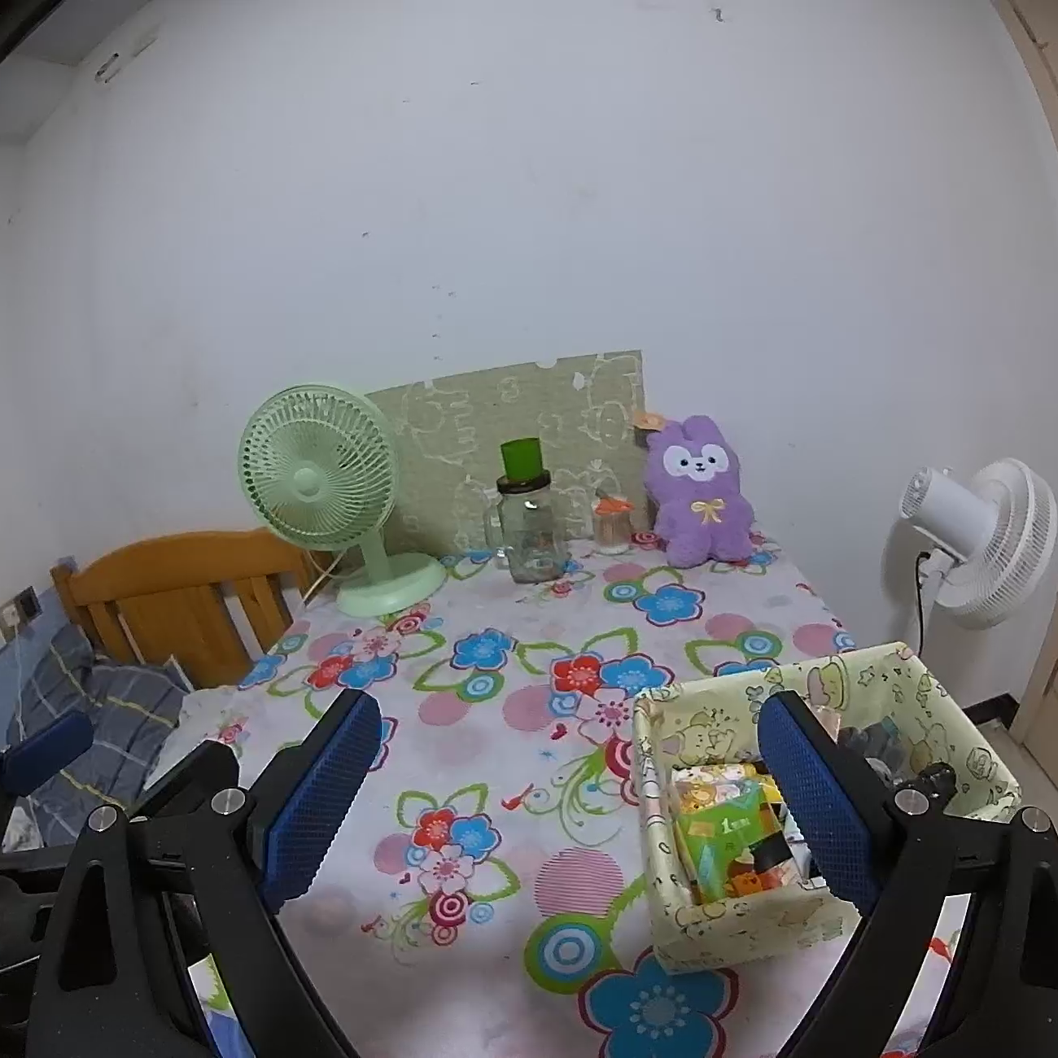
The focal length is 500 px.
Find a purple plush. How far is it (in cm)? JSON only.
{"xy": [701, 497], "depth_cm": 64.3}
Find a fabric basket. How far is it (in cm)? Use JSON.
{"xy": [809, 916], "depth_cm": 16.2}
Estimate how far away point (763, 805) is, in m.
0.24
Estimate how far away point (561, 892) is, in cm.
27.0
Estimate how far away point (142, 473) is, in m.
0.75
